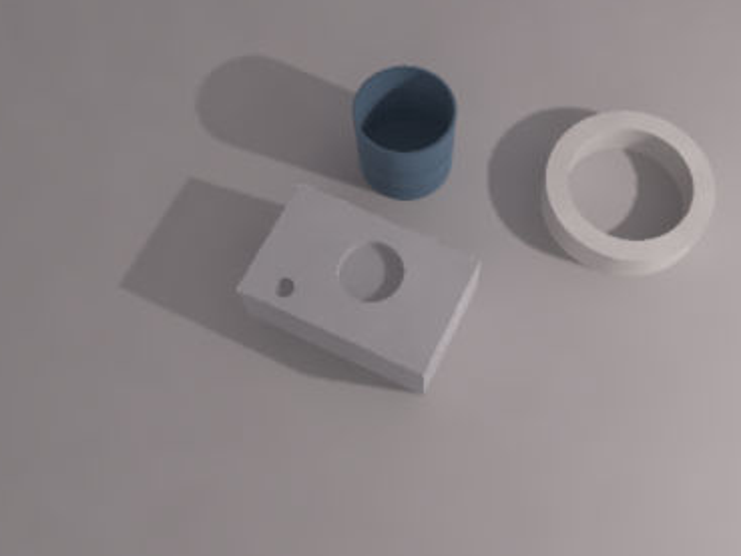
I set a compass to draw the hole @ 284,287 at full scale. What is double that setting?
1.2 cm
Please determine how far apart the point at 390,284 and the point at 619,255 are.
13.5 cm
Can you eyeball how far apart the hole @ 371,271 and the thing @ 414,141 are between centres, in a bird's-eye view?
9.6 cm
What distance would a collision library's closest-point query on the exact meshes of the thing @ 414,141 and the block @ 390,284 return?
3.1 cm
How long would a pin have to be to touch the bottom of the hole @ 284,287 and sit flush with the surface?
0.5 cm
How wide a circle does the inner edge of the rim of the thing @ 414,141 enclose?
5.7 cm
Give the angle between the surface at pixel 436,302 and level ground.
0°
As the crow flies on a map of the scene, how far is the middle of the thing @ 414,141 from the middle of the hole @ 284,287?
12.3 cm
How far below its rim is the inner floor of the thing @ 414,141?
5.5 cm
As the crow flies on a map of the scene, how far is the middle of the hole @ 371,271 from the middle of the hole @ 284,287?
4.8 cm
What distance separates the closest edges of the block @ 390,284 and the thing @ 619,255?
5.8 cm
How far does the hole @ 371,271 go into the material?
0.7 cm
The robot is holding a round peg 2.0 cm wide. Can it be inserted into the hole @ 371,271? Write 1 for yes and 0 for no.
1
